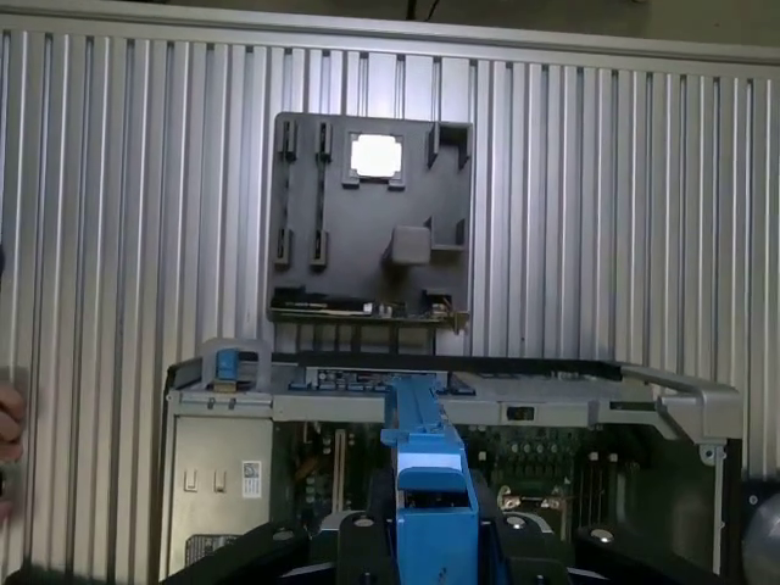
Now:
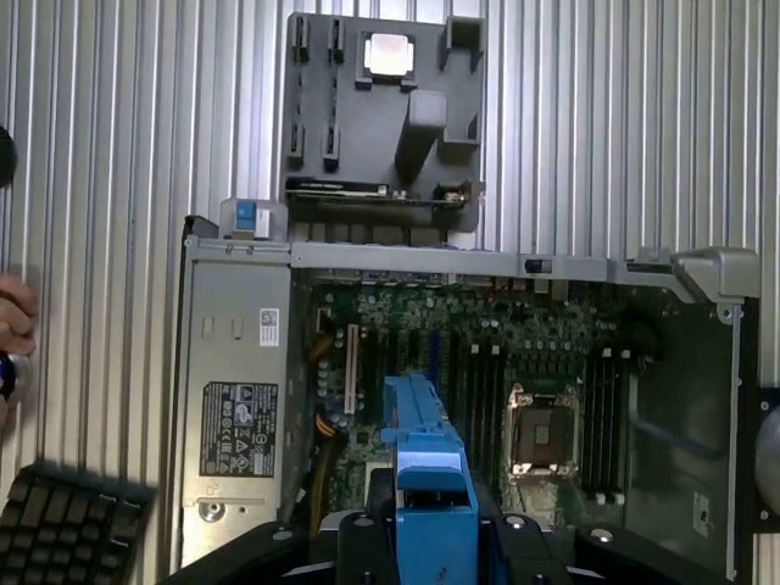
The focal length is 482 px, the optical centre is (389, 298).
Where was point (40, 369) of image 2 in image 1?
[28, 470]
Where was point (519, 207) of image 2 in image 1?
[508, 305]
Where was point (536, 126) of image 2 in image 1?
[526, 222]
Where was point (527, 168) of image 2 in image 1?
[516, 266]
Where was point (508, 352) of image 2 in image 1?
[495, 455]
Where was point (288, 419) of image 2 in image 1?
hidden
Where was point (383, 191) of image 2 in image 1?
[368, 309]
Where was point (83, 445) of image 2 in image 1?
[70, 545]
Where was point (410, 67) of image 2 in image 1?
[397, 167]
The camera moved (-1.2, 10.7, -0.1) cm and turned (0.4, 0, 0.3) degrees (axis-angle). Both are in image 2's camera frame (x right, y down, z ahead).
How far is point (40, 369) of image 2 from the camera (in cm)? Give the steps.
Same point in image 1: (28, 470)
Lens distortion: small
Corrected for the turn = (28, 470) rotated by (-0.4, 0, -0.3) degrees = (28, 476)
Parallax in y = 476 − 369 = 107 px
Pixels from centre = 476 − 298 = 178 px
Depth = (focal length × move down − pixels from centre × move ahead) / parallax = (482 × 10.7 − 178 × (-0.1)) / 107 = (5157.4 − (-17.8)) / 107 = 5175.2 / 107 = 48.4 cm
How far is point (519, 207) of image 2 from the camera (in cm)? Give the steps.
Same point in image 1: (508, 305)
Lens distortion: small
Corrected for the turn = (508, 305) rotated by (-0.4, 0, -0.3) degrees = (508, 308)
Parallax in y = 308 − 207 = 101 px
Pixels from centre = 308 − 298 = 10 px
Depth = (focal length × move down − pixels from centre × move ahead) / parallax = (482 × 10.7 − 10 × (-0.1)) / 101 = (5157.4 − (-1)) / 101 = 5158.4 / 101 = 51.1 cm
